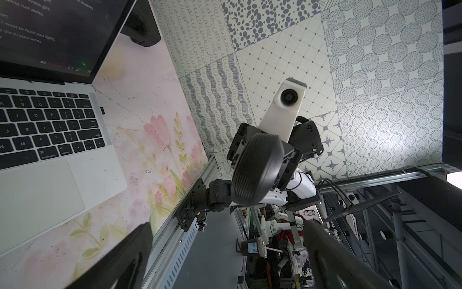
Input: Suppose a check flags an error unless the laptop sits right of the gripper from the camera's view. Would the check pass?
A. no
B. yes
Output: A
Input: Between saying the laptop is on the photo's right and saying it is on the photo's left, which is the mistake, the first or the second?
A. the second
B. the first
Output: B
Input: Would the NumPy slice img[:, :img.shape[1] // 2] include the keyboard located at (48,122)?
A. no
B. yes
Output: B
